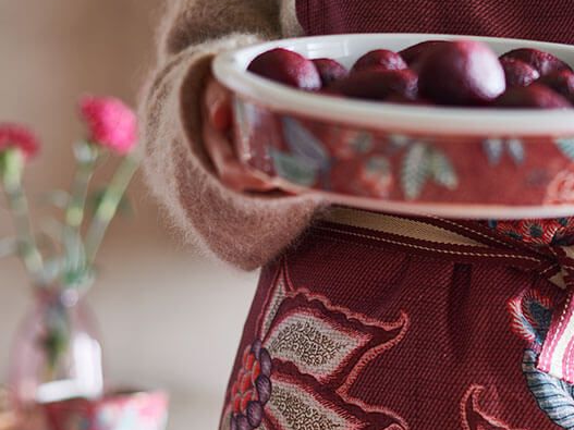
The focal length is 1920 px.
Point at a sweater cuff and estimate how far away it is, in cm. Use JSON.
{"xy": [198, 179], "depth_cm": 119.1}
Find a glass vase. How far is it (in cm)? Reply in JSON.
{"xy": [57, 348], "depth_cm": 192.8}
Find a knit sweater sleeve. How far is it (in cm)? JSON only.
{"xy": [224, 21], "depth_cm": 125.6}
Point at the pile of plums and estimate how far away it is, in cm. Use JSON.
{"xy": [456, 76], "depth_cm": 98.9}
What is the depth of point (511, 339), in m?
1.130
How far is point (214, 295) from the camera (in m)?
2.020
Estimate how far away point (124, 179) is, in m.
1.980
